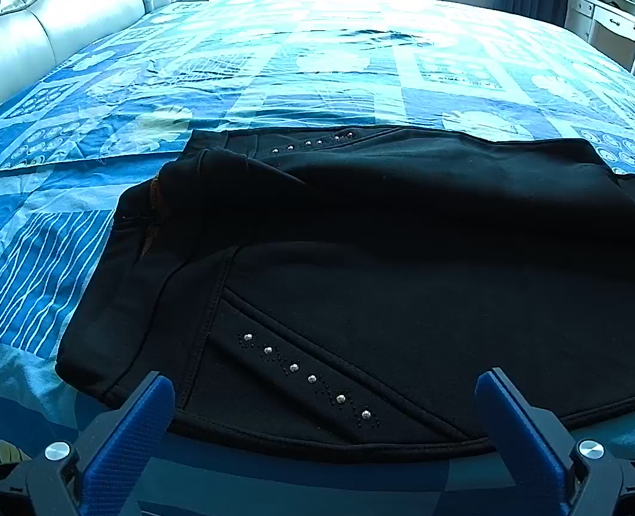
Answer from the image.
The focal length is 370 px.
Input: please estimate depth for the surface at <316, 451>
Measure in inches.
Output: About 6.4 in
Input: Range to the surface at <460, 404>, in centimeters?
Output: About 17.3 cm
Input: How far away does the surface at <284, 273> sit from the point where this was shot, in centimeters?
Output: About 23.5 cm
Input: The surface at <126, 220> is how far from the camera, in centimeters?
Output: About 27.8 cm
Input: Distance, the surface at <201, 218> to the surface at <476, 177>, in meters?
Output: About 0.215 m
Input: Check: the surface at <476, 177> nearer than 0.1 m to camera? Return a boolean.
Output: False
